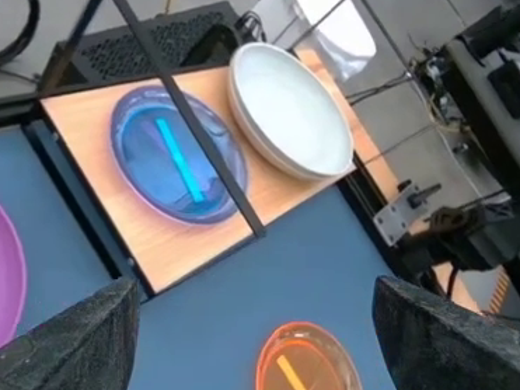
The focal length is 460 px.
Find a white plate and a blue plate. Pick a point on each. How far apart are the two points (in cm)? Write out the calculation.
White plate: pixel (292, 105), depth ≈ 58.1 cm
Blue plate: pixel (177, 155), depth ≈ 45.5 cm
Difference in the image plane ≈ 15.7 cm
Depth difference = 58.1 − 45.5 = 12.6 cm
Distance = √(difference in the image plane² + depth difference²) = √(15.7² + 12.6²) = 20.1 cm
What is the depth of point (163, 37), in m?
1.01
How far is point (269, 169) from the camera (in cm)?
53.8
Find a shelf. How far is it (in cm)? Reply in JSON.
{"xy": [191, 232], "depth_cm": 43.5}
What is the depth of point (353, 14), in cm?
162.6
